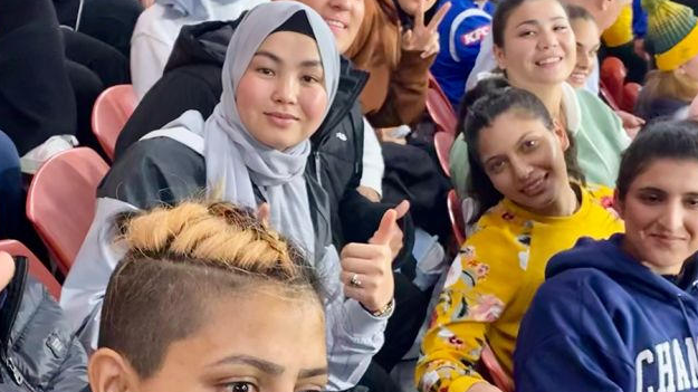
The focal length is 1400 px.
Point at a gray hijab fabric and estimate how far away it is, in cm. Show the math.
Pixel: (249, 152)
Edge pixels: (258, 8), (276, 229)
Size in pixels = √((276 - 258)² + (229 - 8)²) = 222 px
Actual size ≈ 36.0 cm
Depth = focal length × actual size / size in pixels = 1400 × 36.0 / 222 = 227.0 cm
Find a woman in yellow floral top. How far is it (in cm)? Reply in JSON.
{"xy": [506, 265], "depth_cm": 234.3}
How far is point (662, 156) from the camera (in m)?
2.172
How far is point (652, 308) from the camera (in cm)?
208.2
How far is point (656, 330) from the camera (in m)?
2.059
